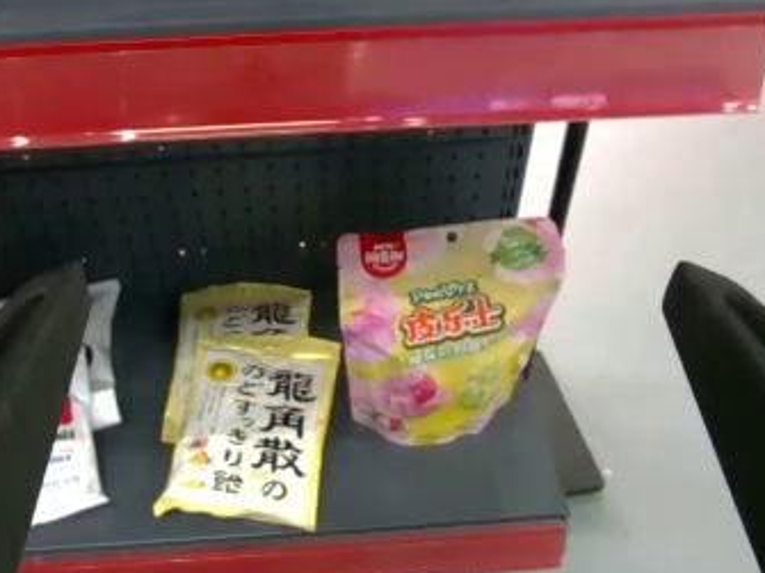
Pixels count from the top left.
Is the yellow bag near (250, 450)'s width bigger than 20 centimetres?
No.
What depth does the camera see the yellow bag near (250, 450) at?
62.7 centimetres.
